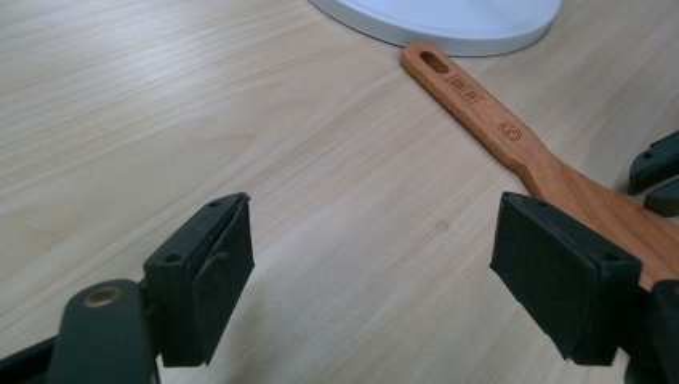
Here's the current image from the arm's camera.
Q1. How long is the wooden handle at pixel x=489, y=120 from one end to the other in metres? Digits only.
A1. 0.098

